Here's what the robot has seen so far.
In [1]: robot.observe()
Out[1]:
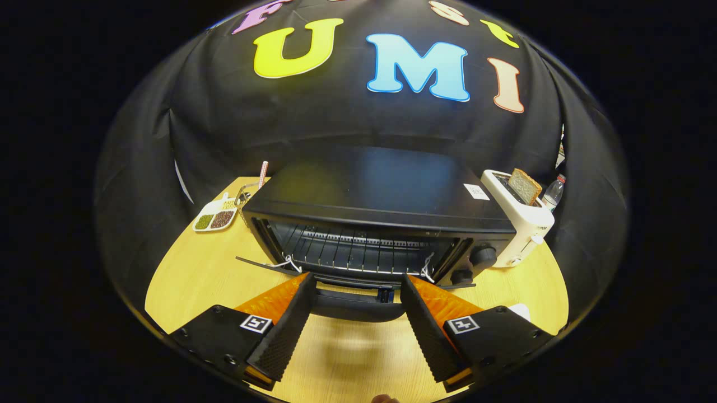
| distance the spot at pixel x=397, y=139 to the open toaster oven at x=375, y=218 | 46.1 cm |
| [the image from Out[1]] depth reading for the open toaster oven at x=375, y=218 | 16.7 cm |
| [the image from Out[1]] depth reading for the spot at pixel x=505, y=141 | 49.9 cm |
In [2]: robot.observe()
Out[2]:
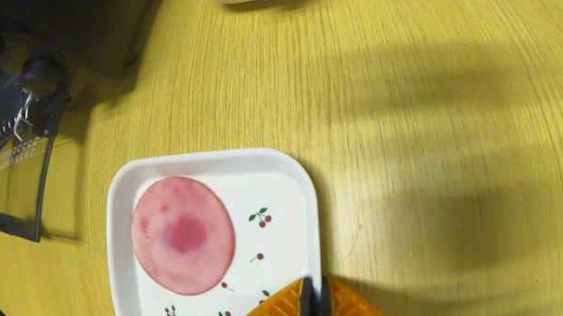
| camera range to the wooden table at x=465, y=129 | 13.7 cm |
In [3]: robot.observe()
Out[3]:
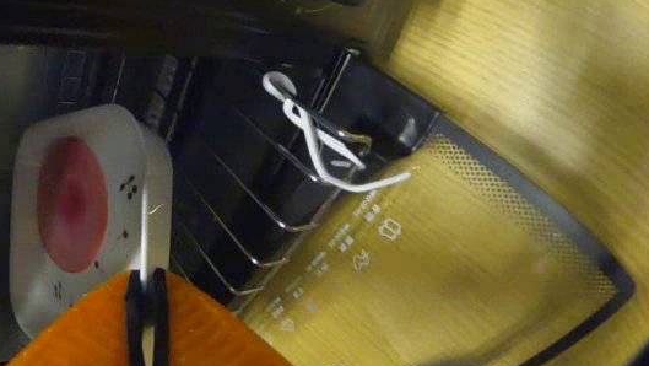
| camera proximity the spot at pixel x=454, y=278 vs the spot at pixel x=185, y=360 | the spot at pixel x=185, y=360 |
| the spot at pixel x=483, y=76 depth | 15.2 cm |
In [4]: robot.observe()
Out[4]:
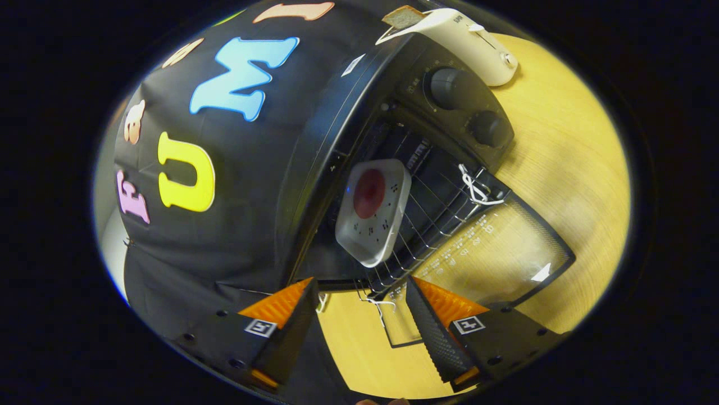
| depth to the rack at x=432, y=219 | 21.8 cm |
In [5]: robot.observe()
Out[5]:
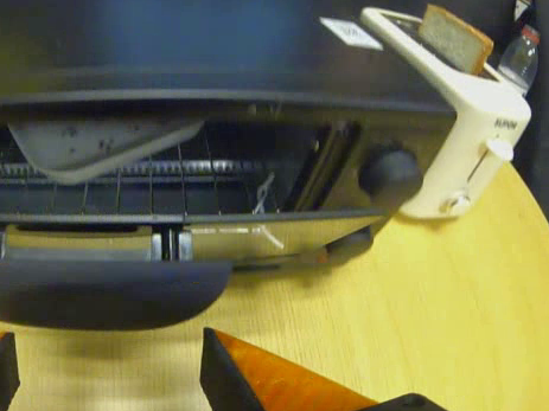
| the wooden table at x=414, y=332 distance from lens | 29.0 cm |
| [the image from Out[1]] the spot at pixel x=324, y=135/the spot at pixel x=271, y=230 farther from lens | the spot at pixel x=324, y=135 |
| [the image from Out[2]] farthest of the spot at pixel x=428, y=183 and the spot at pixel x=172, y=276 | the spot at pixel x=172, y=276 |
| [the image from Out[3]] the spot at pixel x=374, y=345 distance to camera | 18.9 cm |
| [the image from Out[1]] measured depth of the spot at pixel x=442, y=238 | 16.5 cm |
